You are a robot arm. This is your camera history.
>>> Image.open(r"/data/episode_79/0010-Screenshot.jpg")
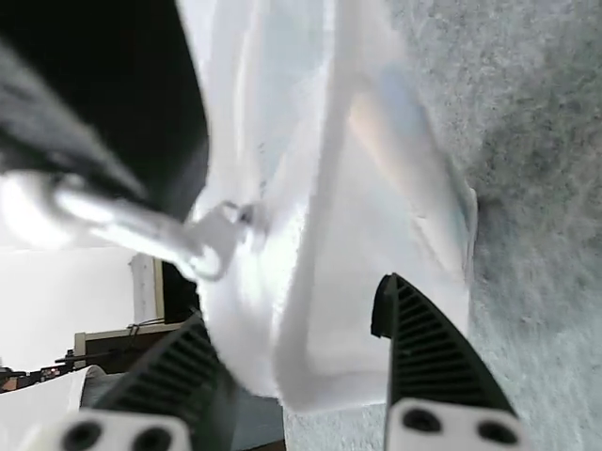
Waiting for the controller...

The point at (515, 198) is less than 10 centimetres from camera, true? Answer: no
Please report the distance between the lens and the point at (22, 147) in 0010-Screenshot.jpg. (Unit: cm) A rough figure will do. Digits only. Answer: 7
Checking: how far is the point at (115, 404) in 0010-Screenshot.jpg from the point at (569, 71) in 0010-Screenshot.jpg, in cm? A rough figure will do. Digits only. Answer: 25
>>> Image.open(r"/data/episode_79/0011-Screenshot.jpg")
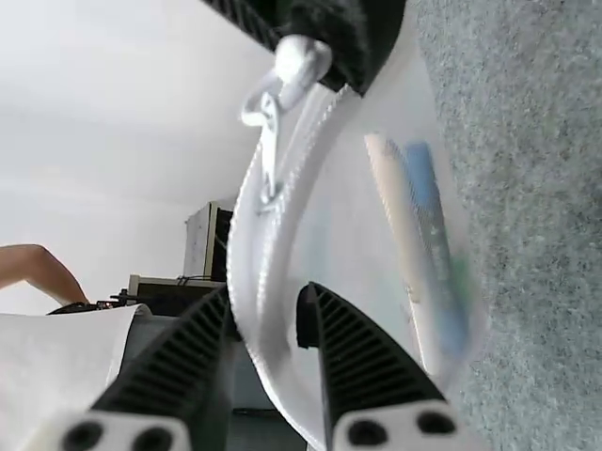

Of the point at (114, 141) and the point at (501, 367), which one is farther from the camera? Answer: point at (114, 141)
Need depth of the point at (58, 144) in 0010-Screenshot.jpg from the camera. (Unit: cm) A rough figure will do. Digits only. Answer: 7
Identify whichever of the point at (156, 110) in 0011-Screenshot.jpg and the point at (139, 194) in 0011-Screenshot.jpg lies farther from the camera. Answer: point at (139, 194) in 0011-Screenshot.jpg
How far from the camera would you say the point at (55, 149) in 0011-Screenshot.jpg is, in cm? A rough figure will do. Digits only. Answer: 145
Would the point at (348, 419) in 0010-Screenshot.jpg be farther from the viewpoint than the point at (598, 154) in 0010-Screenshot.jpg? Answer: yes
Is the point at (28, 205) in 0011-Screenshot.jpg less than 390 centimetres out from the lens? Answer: yes
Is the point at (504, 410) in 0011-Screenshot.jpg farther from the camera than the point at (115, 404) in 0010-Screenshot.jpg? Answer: yes
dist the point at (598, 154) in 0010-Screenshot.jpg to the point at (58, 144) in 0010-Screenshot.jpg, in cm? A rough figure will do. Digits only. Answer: 23
